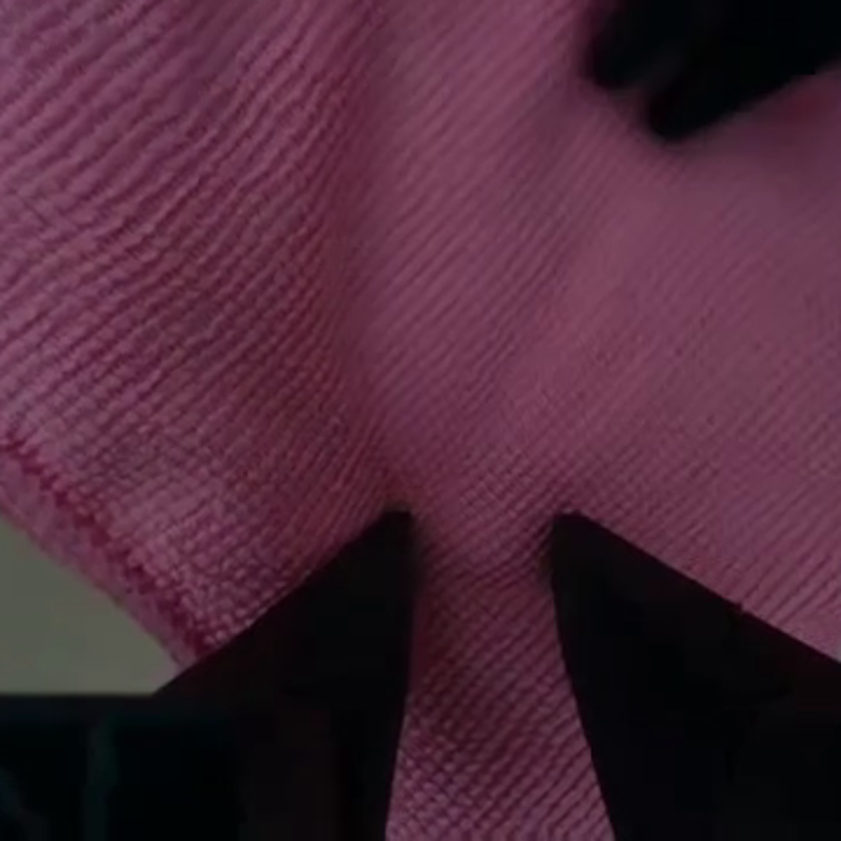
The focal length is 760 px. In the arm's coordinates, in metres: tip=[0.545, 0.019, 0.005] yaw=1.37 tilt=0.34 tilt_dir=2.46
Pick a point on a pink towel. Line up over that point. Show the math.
Pink towel: pixel (482, 666)
Going straight down, the gripper lands at: (498, 559)
Error right in the image ≈ -0.003 m
Error up in the image ≈ -0.015 m
Image right, in the arm's axes = (cos(yaw), sin(yaw)) = (cos(1.37), sin(1.37)) = (0.199, 0.980)
Image up, in the arm's axes = (-sin(yaw), cos(yaw)) = (-0.980, 0.199)
Move = error right * image right + error up * image up = -0.003 * (0.199, 0.980) + (-0.015) * (-0.980, 0.199) = (0.014, -0.006) m
Target = tip + move = (0.545, 0.019) + (0.014, -0.006) = (0.559, 0.013) m
Distance to move = sqrt(0.014^2 + (-0.006)^2) = 0.015 m
Already lined up (within 0.02 m)? 0.015 < 0.02, so yes
